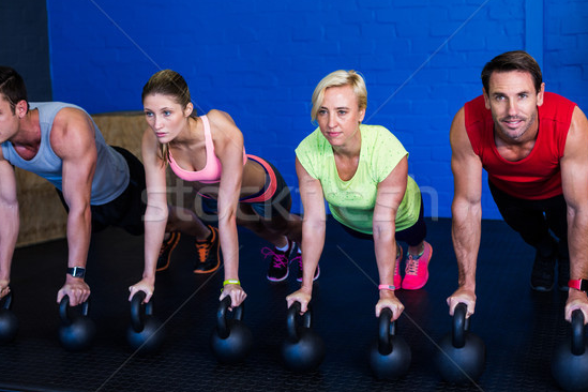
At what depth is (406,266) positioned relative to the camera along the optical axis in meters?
2.74

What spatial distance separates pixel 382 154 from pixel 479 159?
30 cm

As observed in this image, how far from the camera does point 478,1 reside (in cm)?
379

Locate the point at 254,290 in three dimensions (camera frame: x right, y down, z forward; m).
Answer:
(-0.17, 0.40, 2.79)

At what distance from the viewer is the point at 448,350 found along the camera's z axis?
5.95 feet

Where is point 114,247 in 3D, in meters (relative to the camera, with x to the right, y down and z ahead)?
(-0.99, 0.29, 3.66)

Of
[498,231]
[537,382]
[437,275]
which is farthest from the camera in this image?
[498,231]

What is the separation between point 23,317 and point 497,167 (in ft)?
5.99

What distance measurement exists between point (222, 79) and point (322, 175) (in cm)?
236

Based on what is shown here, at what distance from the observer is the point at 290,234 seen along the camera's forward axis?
2.92m

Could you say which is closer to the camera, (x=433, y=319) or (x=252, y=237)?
(x=433, y=319)

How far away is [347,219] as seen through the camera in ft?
8.06

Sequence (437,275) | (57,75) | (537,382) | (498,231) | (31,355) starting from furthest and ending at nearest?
(57,75), (498,231), (437,275), (31,355), (537,382)

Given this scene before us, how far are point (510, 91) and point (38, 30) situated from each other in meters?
3.81

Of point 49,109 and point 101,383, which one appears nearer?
point 101,383

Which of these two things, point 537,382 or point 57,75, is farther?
point 57,75

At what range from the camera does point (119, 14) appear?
4.54 metres

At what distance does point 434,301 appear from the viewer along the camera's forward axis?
100 inches

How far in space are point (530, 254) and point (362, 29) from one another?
1.72 m

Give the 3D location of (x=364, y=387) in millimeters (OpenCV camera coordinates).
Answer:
(196, 532, 1852)

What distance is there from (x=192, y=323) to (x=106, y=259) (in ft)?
3.78

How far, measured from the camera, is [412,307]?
2486mm

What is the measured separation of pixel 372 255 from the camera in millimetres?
3279
